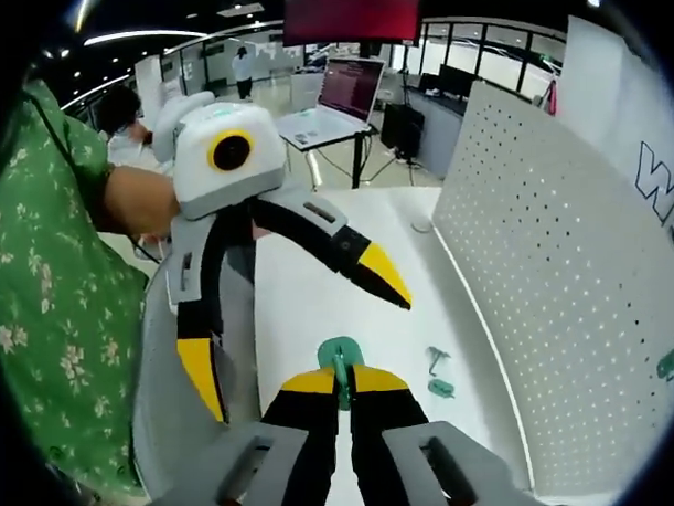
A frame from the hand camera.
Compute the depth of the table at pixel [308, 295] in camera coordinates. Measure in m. 0.425 m
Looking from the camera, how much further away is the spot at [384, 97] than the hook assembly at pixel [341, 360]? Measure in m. 3.742 m
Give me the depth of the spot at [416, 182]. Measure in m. 2.043 m
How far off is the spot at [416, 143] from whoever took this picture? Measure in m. 2.230 m
